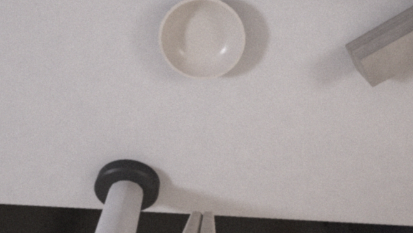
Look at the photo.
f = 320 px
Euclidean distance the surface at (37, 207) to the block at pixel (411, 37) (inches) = 61.6
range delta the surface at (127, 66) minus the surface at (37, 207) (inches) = -42.8
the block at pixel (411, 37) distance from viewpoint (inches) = 12.5
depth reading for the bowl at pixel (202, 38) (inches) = 14.0
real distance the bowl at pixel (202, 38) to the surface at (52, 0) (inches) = 6.2
